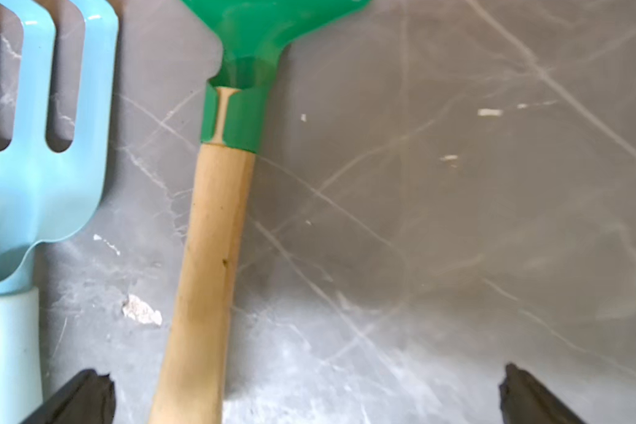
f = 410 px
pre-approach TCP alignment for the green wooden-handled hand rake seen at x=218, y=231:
left: 22 mm, up: 13 mm
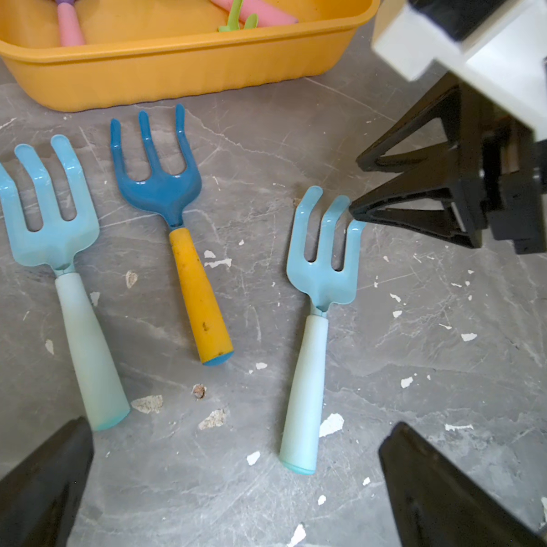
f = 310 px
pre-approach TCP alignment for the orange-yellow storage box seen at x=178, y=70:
left: 45 mm, up: 109 mm
